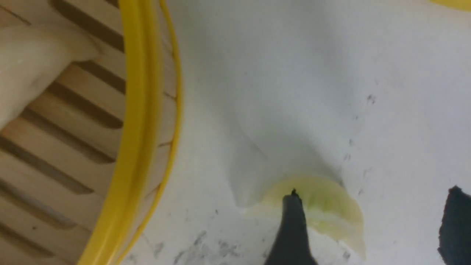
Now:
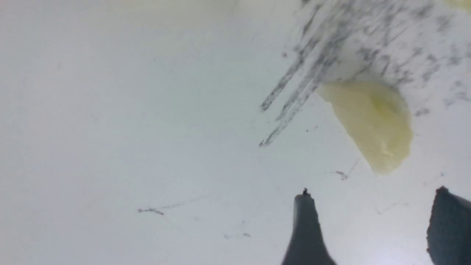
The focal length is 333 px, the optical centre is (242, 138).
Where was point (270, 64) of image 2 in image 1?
out of view
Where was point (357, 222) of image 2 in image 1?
out of view
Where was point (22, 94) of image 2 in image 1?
out of view
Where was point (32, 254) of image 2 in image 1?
out of view
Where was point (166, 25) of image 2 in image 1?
out of view
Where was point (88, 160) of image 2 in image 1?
out of view
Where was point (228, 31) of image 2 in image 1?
out of view
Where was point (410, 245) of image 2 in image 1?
out of view
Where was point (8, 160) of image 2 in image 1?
out of view
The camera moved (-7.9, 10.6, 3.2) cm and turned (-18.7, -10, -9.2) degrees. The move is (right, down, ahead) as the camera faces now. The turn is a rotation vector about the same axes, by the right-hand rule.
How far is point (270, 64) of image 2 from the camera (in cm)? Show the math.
Same point in image 1: out of view, so can't triangulate
Depth ≈ 17.9 cm
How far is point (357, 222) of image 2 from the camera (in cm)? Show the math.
Same point in image 1: out of view, so can't triangulate
Depth ≈ 19.5 cm
